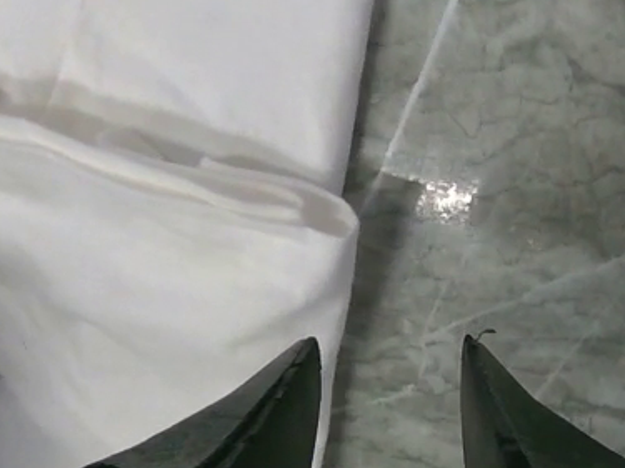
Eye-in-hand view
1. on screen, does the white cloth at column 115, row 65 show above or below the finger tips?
above
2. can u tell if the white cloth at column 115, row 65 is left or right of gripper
left
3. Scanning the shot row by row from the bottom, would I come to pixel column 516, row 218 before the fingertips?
no
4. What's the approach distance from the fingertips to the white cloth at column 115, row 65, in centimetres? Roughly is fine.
10
